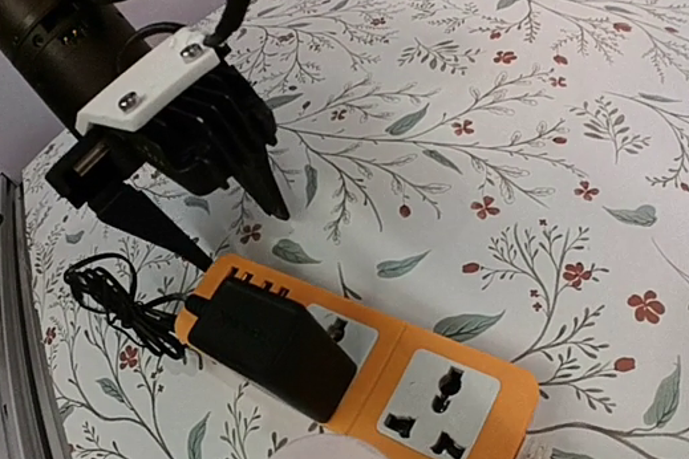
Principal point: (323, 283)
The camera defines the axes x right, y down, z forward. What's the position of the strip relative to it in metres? (0.052, 0.047, 0.139)
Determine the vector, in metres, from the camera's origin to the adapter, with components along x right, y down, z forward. (-0.016, 0.018, 0.129)
